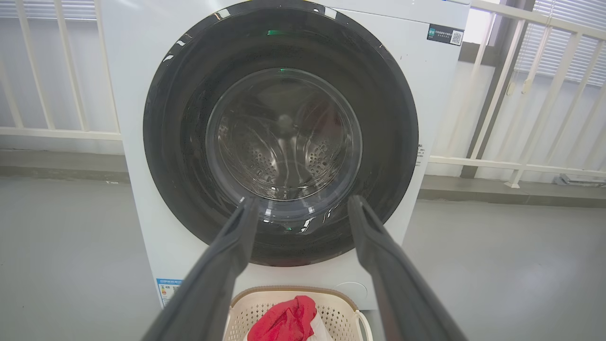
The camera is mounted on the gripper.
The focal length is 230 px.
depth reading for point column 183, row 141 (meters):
0.417
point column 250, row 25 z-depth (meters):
0.346
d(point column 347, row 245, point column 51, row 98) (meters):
1.660
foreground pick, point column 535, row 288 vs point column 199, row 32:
point column 199, row 32
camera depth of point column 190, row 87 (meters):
0.374
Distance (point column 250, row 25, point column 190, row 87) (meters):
0.137
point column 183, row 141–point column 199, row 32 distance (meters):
0.183
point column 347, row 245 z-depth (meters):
0.478
